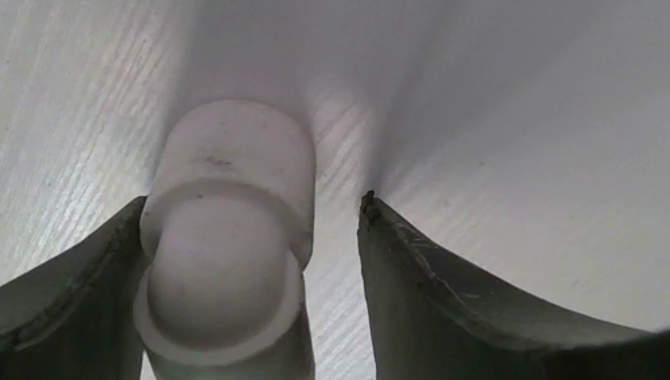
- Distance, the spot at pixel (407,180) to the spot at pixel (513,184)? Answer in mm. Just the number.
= 26
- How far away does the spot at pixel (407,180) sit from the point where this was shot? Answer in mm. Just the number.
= 145
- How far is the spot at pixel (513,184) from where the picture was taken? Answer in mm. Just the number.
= 147
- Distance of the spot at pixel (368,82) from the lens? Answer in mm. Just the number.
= 128
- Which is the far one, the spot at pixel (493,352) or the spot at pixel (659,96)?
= spot at pixel (659,96)
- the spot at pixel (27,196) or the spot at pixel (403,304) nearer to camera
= spot at pixel (403,304)
